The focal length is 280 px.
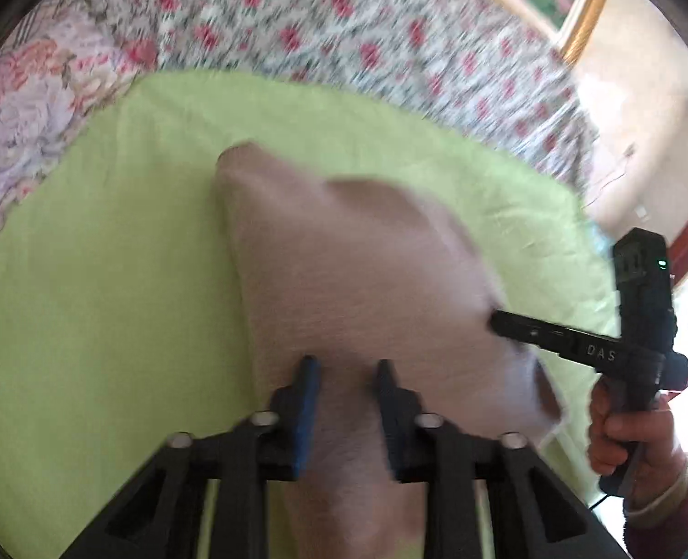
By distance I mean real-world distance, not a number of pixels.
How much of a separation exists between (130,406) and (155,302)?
0.07 meters

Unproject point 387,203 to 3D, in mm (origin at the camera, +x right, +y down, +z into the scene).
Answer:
(38, -67, 243)

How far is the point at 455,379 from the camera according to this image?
0.495ft

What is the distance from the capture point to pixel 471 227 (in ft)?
1.29

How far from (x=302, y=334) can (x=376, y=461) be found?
7.1 cm

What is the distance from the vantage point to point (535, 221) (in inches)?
18.94

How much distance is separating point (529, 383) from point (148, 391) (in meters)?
0.26

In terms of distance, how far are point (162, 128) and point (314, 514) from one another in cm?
40.5

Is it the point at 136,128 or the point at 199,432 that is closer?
the point at 199,432

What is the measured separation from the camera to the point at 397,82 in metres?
0.42

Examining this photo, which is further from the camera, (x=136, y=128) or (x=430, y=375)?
(x=136, y=128)

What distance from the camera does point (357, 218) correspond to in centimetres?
21.8

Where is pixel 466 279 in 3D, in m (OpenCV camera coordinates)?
(0.098, -0.001, 0.212)

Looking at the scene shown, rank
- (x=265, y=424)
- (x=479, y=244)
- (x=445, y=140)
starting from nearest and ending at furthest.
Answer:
(x=265, y=424) → (x=479, y=244) → (x=445, y=140)

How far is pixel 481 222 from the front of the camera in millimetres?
411

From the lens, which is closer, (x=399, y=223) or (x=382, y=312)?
(x=382, y=312)

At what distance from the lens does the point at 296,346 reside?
0.13 m

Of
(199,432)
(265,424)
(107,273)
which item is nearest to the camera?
(265,424)

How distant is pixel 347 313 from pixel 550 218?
2.077 ft

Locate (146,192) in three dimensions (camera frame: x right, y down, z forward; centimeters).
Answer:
(-19.1, -8.7, 21.7)

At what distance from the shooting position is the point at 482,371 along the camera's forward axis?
16.0 centimetres

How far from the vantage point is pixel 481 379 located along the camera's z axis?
157 millimetres

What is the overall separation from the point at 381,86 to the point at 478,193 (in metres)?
0.26
